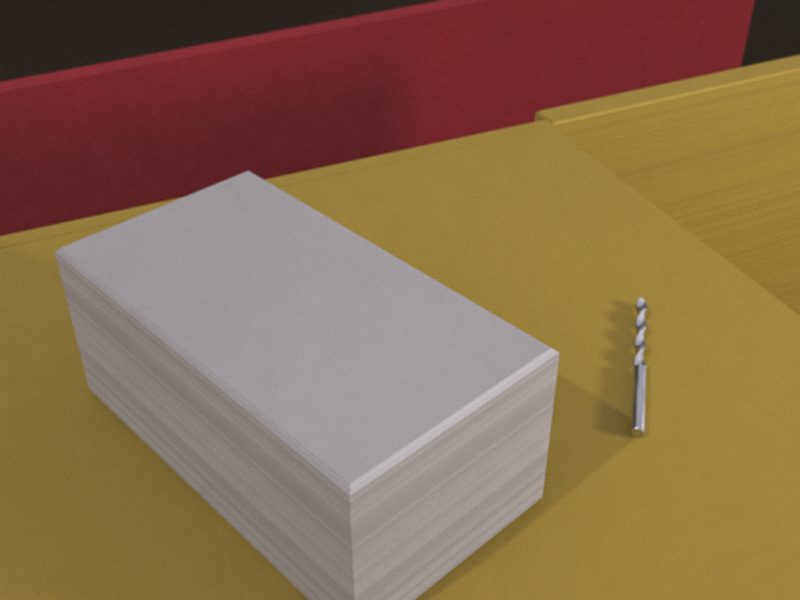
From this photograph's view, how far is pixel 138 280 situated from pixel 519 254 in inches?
5.57

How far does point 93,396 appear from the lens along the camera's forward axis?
272mm

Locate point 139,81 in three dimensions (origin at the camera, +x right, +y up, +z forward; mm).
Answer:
(-215, 180, 804)

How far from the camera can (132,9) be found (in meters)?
2.48

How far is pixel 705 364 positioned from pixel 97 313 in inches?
6.65

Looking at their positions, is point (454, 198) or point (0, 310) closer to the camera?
point (0, 310)

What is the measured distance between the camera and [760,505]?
23.9 cm

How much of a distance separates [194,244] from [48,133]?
0.61 metres

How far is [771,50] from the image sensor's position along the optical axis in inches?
115.99

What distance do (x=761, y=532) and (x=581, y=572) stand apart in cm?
4.6

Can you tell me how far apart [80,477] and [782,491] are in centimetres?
17.6

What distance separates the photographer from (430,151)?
38.9cm

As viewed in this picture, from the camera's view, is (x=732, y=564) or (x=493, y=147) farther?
(x=493, y=147)

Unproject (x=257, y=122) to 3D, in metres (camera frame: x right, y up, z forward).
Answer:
(-0.128, 0.159, 0.876)

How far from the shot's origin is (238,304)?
225mm

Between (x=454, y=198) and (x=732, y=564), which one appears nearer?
(x=732, y=564)

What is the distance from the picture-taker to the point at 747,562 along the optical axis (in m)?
0.23

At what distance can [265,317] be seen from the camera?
221 millimetres

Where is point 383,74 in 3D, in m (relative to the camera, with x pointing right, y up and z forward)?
(-0.015, 0.210, 0.911)

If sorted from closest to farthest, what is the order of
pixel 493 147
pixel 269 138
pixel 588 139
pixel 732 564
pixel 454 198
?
1. pixel 732 564
2. pixel 454 198
3. pixel 493 147
4. pixel 588 139
5. pixel 269 138

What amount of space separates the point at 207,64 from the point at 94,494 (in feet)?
2.09

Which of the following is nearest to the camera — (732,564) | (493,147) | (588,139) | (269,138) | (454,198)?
(732,564)

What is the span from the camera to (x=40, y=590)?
0.720 feet
